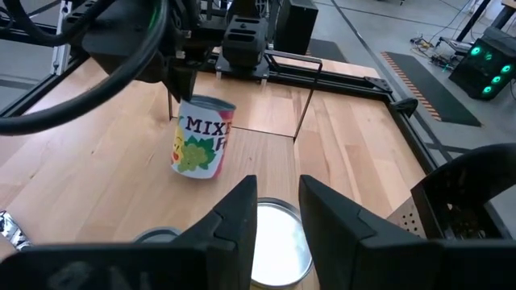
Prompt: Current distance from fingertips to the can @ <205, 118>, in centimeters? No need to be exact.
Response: The Euclidean distance from the gripper fingertips to the can @ <205, 118> is 19 centimeters.

